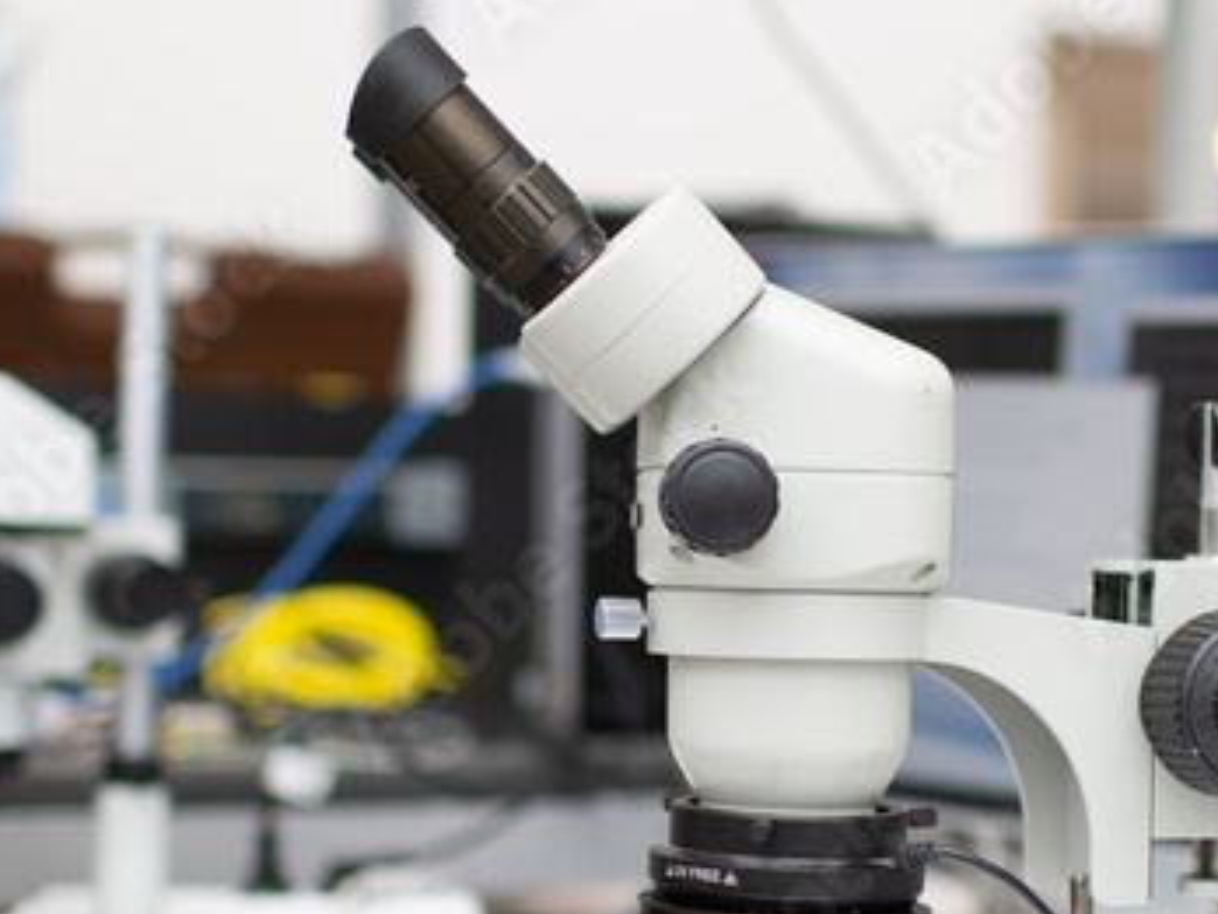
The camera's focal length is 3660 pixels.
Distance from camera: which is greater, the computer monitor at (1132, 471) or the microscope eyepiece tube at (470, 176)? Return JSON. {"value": "computer monitor"}
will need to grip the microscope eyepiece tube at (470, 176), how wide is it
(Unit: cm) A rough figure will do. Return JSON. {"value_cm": 3}
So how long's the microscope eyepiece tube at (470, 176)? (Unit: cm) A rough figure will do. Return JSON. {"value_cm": 8}
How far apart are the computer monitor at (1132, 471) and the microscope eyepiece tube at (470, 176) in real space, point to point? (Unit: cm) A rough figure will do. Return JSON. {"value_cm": 63}
